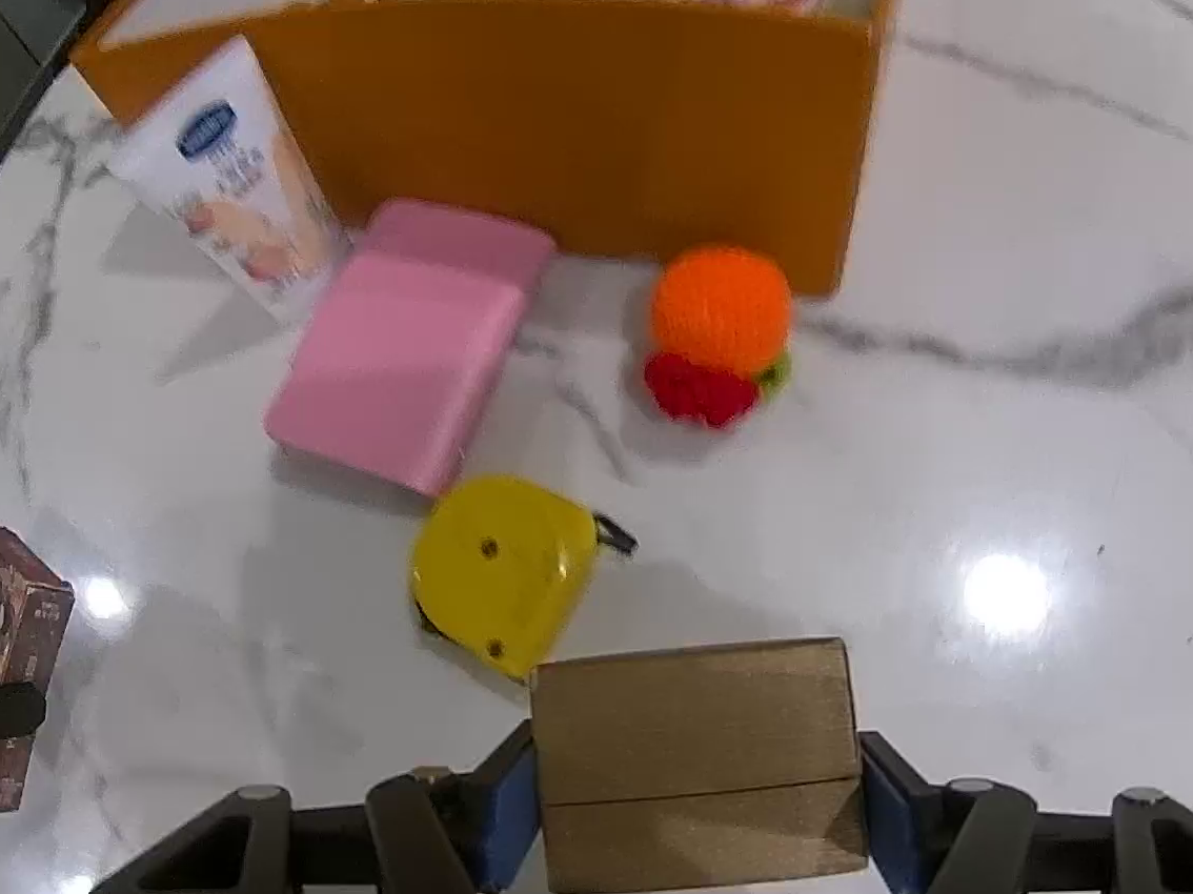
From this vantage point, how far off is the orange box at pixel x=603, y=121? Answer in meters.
It's about 0.194m away.
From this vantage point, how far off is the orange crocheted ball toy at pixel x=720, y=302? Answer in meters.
It's about 0.212m away.
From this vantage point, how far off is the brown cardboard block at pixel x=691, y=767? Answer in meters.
It's about 0.117m away.
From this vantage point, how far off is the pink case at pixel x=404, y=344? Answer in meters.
It's about 0.234m away.
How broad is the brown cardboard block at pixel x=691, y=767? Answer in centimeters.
Around 5.0cm across.
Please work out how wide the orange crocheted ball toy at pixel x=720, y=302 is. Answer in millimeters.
Probably around 40mm.
